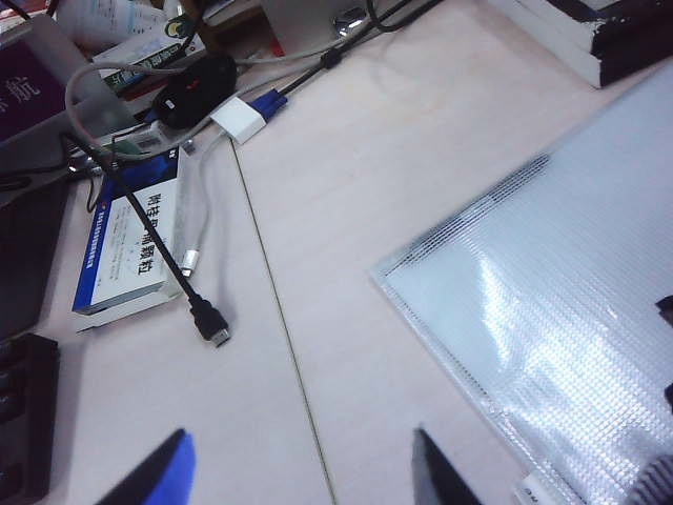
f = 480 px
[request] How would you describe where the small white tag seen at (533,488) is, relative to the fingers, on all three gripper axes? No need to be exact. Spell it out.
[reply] right by four inches / down by six inches / forward by four inches
